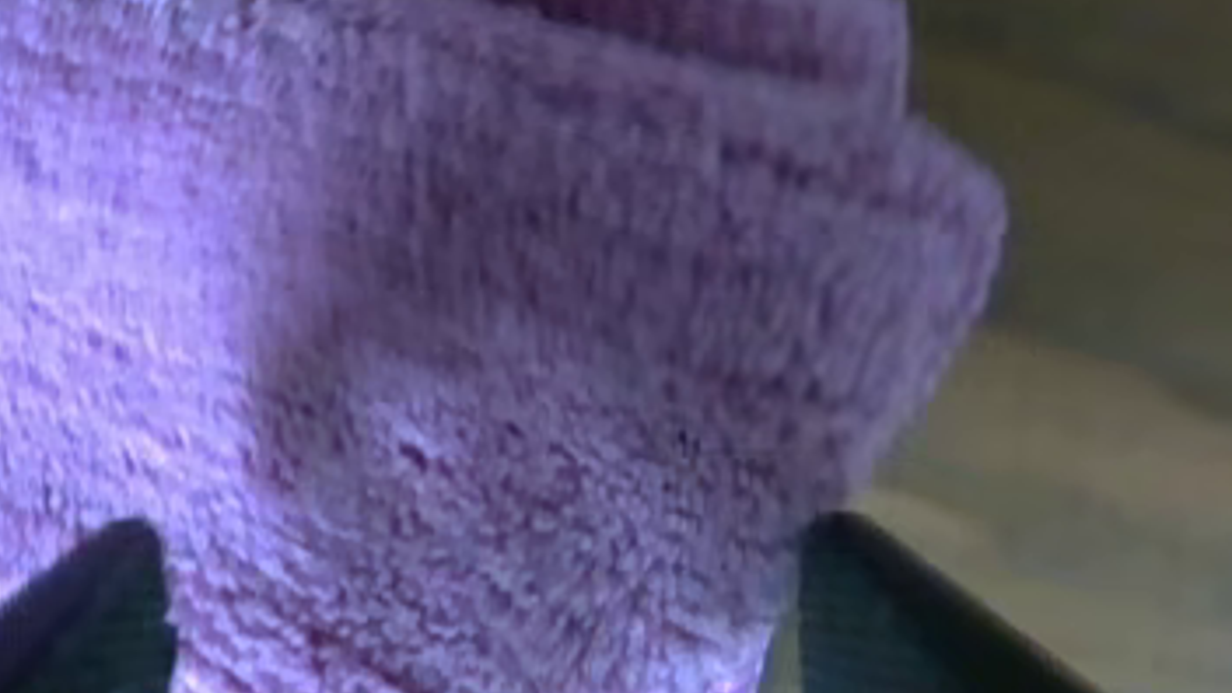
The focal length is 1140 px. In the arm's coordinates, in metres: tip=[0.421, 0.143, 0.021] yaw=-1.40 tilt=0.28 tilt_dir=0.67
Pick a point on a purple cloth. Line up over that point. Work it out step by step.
Purple cloth: pixel (71, 124)
Going straight down, the gripper lands at: (478, 559)
Gap right in the image ≈ -0.035 m
Gap up in the image ≈ 0.039 m
Image right, in the arm's axes = (cos(yaw), sin(yaw)) = (cos(-1.40), sin(-1.40)) = (0.170, -0.985)
Image up, in the arm's axes = (-sin(yaw), cos(yaw)) = (0.985, 0.170)
Move = gap right · image right + gap up · image up = -0.035 · (0.170, -0.985) + 0.039 · (0.985, 0.170) = (0.032, 0.041) m
Target = tip + move = (0.421, 0.143) + (0.032, 0.041) = (0.453, 0.184) m
Length of the move = √(0.032² + 0.041²) = 0.052 m
Lined up to begin with (within 0.02 m)? 0.052 ≥ 0.02, so no
